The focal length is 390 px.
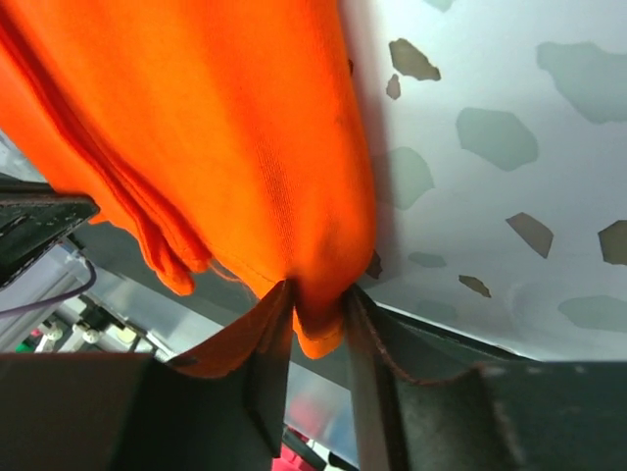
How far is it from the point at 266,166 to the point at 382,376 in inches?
2.71

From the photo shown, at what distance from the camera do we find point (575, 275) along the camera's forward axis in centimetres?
8.6

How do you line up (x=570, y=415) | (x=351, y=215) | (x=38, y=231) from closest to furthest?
1. (x=570, y=415)
2. (x=351, y=215)
3. (x=38, y=231)

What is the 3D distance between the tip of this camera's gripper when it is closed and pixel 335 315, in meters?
0.013

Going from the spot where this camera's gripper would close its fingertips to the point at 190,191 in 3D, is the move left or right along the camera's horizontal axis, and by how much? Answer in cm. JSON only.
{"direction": "left", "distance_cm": 4.8}

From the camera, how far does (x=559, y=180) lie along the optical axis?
2.78 inches

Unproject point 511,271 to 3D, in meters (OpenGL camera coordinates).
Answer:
(0.048, -0.007, -0.096)

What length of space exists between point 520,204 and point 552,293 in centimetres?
3.0

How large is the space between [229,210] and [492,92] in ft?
0.323

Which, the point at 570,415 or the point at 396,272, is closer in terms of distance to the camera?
the point at 570,415

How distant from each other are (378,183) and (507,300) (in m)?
0.049

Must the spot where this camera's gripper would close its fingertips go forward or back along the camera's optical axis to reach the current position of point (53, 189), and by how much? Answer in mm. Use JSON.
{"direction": "forward", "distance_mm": 72}

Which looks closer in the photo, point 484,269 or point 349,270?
point 484,269

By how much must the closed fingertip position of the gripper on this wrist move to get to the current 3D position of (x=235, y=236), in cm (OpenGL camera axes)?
(-3.2, 2.0, -0.3)

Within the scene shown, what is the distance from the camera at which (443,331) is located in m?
0.138

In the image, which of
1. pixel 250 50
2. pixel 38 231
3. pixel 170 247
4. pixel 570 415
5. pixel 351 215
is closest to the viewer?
pixel 570 415

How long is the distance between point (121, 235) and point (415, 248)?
0.789 feet

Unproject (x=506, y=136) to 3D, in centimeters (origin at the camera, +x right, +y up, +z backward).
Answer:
(3.4, 1.9, -7.0)

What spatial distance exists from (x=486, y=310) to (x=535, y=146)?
0.061 m

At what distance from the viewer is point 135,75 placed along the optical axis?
0.358 ft

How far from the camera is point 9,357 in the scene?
3.3 cm

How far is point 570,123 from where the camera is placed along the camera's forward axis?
62 millimetres

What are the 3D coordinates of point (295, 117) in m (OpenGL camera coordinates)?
(-0.006, 0.030, -0.092)

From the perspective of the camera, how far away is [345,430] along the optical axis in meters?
0.362

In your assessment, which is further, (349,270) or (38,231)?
(38,231)

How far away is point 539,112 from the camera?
6.3cm

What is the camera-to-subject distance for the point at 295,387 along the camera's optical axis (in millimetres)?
332
